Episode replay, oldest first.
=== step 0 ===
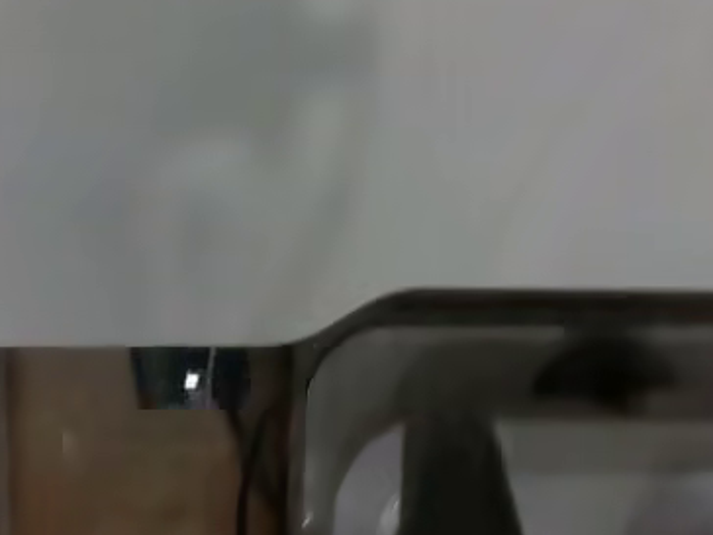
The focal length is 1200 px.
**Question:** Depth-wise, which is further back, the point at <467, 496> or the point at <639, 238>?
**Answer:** The farther one is the point at <639, 238>.

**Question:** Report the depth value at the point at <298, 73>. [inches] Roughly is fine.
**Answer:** I'd say 18 inches.

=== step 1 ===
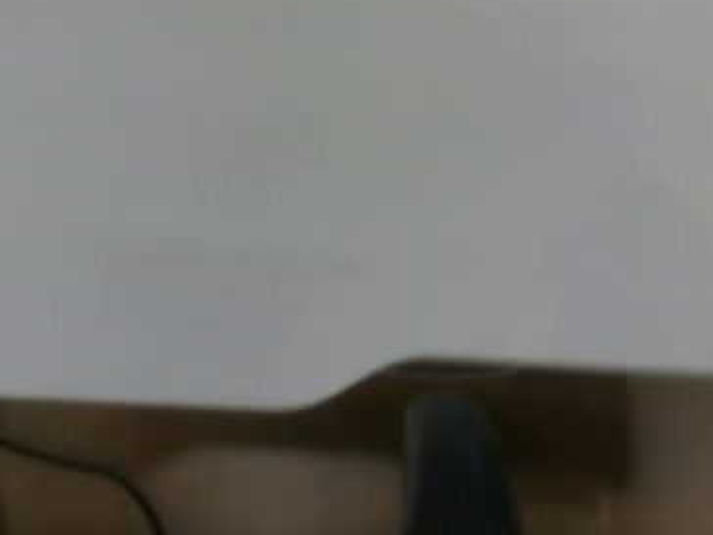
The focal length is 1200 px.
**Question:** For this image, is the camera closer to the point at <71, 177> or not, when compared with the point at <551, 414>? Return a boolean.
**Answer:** true

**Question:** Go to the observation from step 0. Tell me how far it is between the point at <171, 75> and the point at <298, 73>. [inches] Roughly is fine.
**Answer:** It comes to 2 inches.

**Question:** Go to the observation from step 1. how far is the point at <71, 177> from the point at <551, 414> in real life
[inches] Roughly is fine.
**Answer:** Approximately 34 inches.

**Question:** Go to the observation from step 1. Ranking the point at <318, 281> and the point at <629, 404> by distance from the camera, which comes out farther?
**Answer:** The point at <629, 404> is farther.

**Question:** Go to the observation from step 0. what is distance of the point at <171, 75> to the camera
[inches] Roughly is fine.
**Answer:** About 17 inches.

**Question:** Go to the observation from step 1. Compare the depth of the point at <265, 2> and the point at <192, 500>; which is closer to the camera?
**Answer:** The point at <265, 2>, it seems.

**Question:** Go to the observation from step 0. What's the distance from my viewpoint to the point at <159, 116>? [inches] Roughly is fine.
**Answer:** Estimated at 18 inches.

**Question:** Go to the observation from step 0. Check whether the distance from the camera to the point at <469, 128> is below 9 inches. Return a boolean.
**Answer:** false

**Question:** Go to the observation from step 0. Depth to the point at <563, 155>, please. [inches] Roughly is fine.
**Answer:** It's about 19 inches away.

